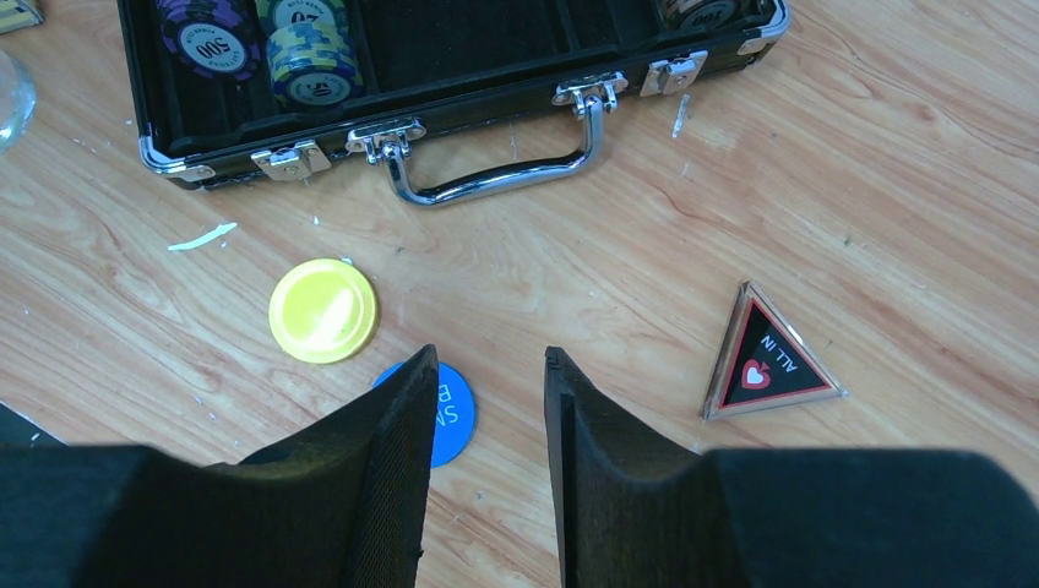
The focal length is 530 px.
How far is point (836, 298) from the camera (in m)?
0.264
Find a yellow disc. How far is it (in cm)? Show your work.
Pixel: (322, 312)
Opposite edges: (268, 311), (376, 311)
Apparent span = 376 - 268 = 108 px
Real span ≈ 5.1 cm
Distance = focal length × real span / apparent span = 530 × 5.1 / 108 = 25.0 cm
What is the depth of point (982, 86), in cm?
28.7
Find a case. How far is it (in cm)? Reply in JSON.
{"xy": [612, 52], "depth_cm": 23.5}
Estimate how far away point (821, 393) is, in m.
0.249
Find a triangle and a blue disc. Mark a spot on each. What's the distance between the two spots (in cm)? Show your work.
Triangle: at (770, 373), depth ≈ 24.9 cm
Blue disc: at (456, 404), depth ≈ 24.2 cm
Offset across the image ≈ 14.9 cm
Depth offset = 24.9 - 24.2 = 0.7 cm
Straight-line distance = √(offset across the image² + depth offset²) = √(14.9² + 0.7²) = 14.9 cm
